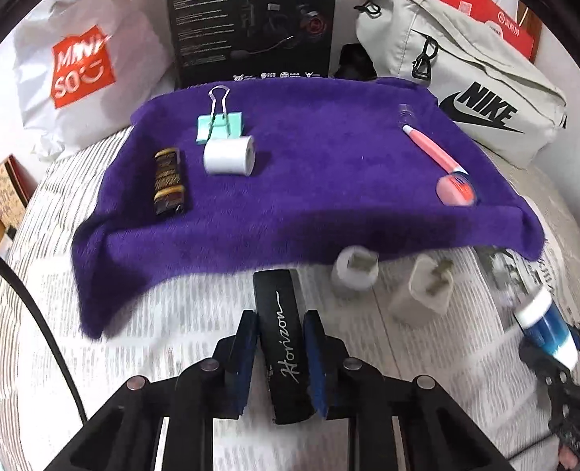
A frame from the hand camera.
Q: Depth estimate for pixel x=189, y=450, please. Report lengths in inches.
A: That's 1.5 in.
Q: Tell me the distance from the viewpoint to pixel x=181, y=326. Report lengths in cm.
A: 11.8 cm or so.
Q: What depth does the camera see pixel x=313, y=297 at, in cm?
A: Somewhere near 13.2 cm.
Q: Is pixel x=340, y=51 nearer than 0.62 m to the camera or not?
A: yep
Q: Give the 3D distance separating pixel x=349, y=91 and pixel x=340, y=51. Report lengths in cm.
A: About 19.1 cm, straight-line.
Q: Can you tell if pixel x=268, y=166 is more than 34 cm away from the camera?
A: nope
